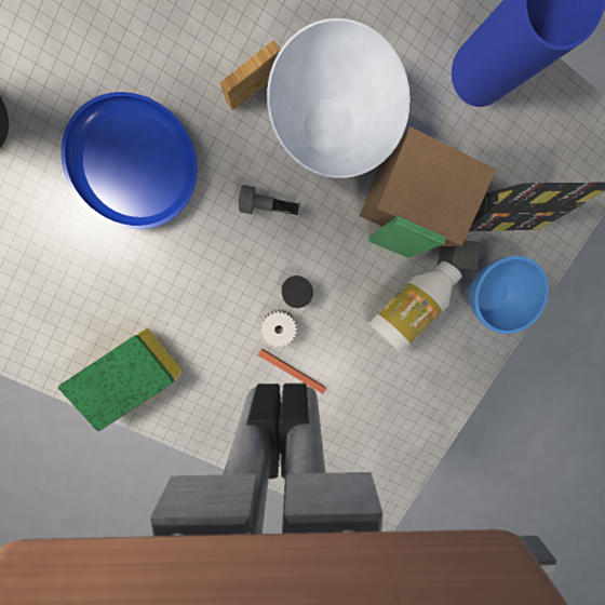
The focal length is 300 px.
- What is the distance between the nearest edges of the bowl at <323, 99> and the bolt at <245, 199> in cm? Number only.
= 4.0
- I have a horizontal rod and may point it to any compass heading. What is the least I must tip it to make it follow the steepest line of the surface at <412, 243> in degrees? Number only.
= 76
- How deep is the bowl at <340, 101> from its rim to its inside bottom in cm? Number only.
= 5.9
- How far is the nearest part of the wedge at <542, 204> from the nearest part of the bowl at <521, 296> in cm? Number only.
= 4.3
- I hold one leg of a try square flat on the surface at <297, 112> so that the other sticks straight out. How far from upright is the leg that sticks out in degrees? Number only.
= 48
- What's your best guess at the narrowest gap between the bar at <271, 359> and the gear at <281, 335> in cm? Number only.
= 1.5
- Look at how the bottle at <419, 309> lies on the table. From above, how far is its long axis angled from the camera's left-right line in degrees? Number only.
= 46
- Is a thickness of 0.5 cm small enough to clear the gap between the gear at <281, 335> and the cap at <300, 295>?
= yes
